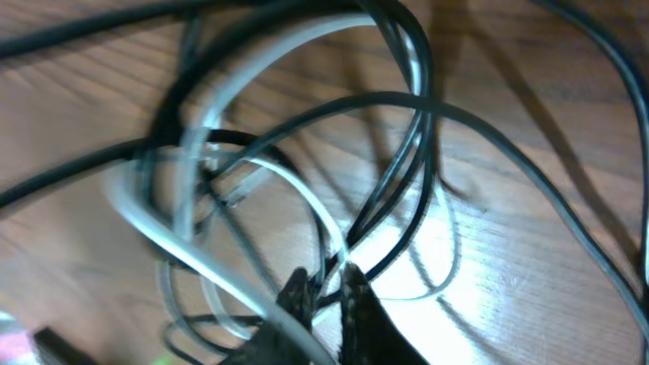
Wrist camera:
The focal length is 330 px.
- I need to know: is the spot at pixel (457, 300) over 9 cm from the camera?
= yes
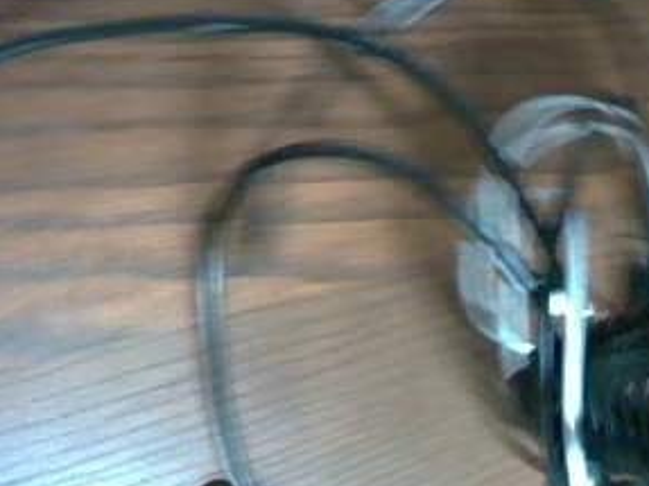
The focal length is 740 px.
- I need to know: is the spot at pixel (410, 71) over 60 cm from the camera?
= no
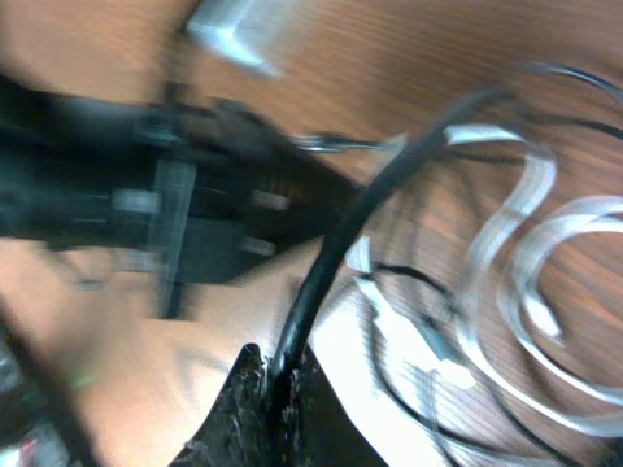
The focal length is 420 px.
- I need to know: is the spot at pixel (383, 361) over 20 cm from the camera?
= yes
